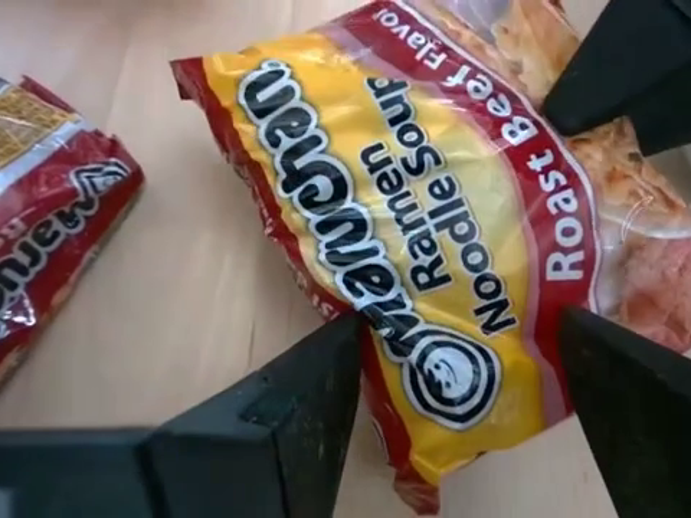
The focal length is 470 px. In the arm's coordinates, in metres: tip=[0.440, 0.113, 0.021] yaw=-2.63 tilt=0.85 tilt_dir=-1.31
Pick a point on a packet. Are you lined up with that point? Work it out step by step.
Packet: at (457, 222)
Spot straight below the gripper: (461, 339)
Error right in the image ≈ -0.007 m
Error up in the image ≈ 0.020 m
Image right, in the arm's axes = (cos(yaw), sin(yaw)) = (cos(-2.63), sin(-2.63)) = (-0.872, -0.490)
Image up, in the arm's axes = (-sin(yaw), cos(yaw)) = (0.490, -0.872)
Move = error right × image right + error up × image up = -0.007 × (-0.872, -0.490) + 0.020 × (0.490, -0.872) = (0.016, -0.014) m
New position = tip + move = (0.440, 0.113) + (0.016, -0.014) = (0.456, 0.099) m
Length of the move = √(0.016² + (-0.014)²) = 0.021 m
Lined up (within 0.02 m)? 0.021 ≥ 0.02, so no
